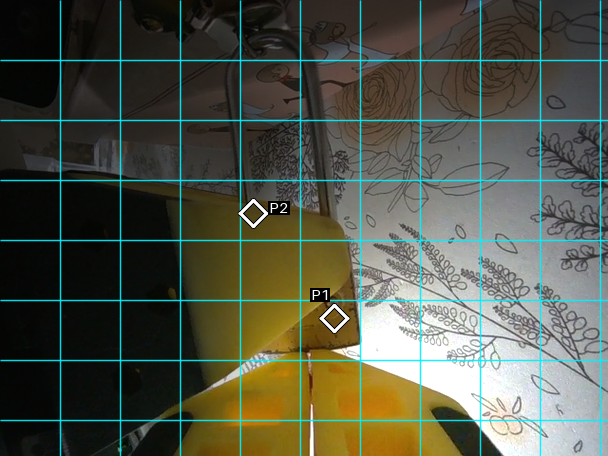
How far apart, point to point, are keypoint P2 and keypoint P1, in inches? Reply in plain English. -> Keypoint P2 and keypoint P1 are 1.4 inches apart.
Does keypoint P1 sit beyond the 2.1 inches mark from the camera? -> Yes
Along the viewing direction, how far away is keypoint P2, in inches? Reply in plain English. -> From where the picture was taken, keypoint P2 is about 2.9 inches away.
